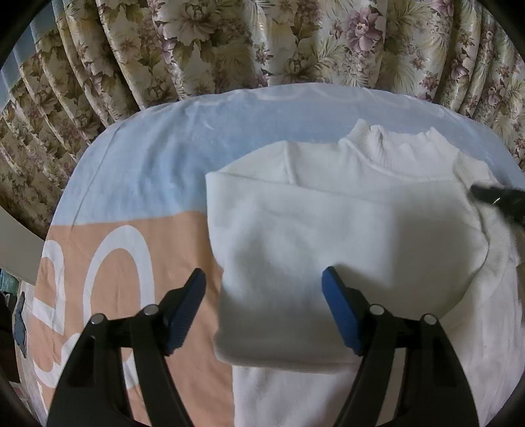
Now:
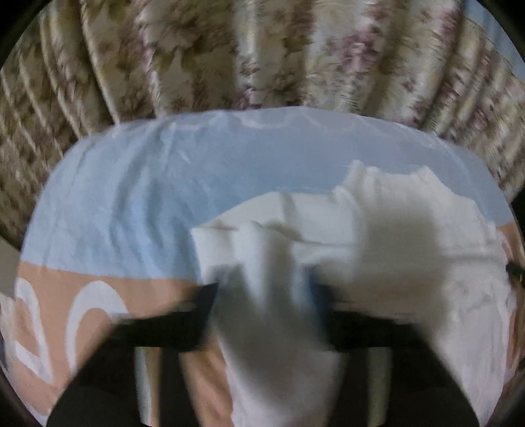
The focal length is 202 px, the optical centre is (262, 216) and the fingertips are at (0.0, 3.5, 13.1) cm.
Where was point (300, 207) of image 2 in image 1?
[306, 155]
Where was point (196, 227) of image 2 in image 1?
[211, 172]
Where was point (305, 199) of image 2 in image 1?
[311, 148]
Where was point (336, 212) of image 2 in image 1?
[339, 157]
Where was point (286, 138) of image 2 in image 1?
[297, 106]
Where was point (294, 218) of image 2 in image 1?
[301, 164]
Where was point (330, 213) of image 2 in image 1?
[334, 159]
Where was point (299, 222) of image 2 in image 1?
[305, 167]
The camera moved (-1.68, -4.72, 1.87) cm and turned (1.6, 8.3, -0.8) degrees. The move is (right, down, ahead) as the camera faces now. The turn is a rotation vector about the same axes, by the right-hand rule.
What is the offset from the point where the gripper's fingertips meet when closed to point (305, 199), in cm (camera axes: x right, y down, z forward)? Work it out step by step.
Match in image 1: (311, 148)
Lens distortion: too large to triangulate
Depth by eye ≈ 17.1 cm
Right of the camera = (x - centre x) × depth / focal length = (305 - 262) × 17.1 / 202 = 3.6 cm
Down from the camera = (y - centre y) × depth / focal length = (199 - 216) × 17.1 / 202 = -1.4 cm
From the fingertips = (right, down, depth) - fingertips = (3.6, -1.4, 17.1) - (0.0, 3.5, 13.1) = (3.6, -4.9, 4.0) cm
Between the fingers? no
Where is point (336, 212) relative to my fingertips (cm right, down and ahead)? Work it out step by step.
Match in image 1: (339, 157)
Lens distortion: too large to triangulate
Depth by eye ≈ 16.9 cm
Right of the camera ≈ 6.4 cm
Down from the camera ≈ -0.4 cm
From the fingertips = (right, down, depth) - fingertips = (6.4, -0.4, 16.9) - (0.0, 3.5, 13.1) = (6.4, -3.9, 3.8) cm
Between the fingers? no
